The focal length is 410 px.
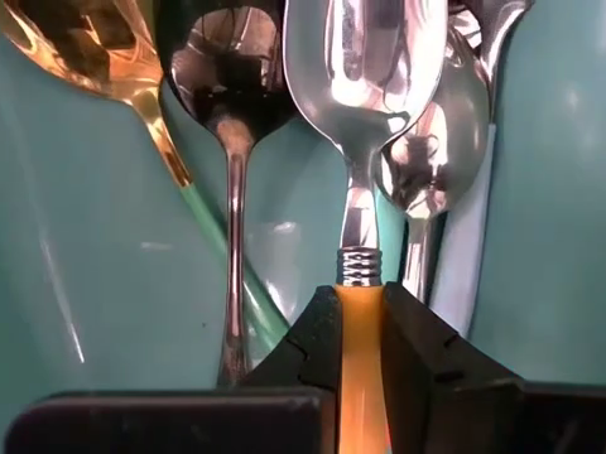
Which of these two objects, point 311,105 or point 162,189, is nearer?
point 311,105

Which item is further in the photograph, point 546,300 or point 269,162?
point 546,300

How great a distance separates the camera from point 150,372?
163mm

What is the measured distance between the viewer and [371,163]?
102 millimetres

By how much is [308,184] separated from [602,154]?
0.102 meters

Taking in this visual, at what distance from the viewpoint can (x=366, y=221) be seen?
99 mm

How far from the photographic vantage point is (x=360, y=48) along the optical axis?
0.095 m

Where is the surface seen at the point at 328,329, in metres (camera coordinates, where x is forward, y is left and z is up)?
(0.077, -0.005, -0.020)

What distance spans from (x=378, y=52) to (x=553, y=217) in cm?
9.6

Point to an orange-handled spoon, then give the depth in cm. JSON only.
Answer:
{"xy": [359, 189], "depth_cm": 10.2}

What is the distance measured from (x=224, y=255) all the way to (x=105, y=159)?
1.94 inches

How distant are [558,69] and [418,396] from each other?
4.55 inches

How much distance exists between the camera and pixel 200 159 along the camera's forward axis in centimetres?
13.1

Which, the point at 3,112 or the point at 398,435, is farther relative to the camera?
the point at 3,112

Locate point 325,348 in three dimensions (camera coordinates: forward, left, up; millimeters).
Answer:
(70, -4, -21)

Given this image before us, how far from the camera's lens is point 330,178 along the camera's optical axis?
0.437ft

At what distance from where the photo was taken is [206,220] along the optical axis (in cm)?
13.8

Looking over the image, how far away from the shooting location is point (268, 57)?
0.108 metres
